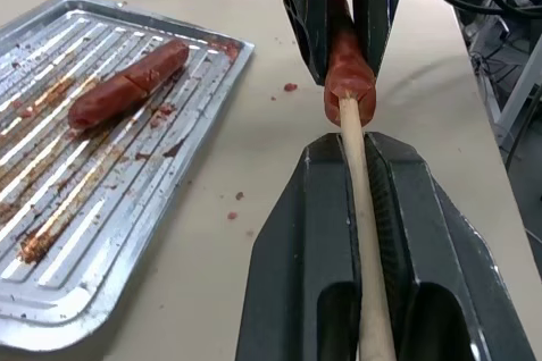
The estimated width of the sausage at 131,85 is 0.02 m.
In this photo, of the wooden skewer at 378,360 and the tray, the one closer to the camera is the wooden skewer.
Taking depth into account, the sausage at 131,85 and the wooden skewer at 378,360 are 0.21 m apart.
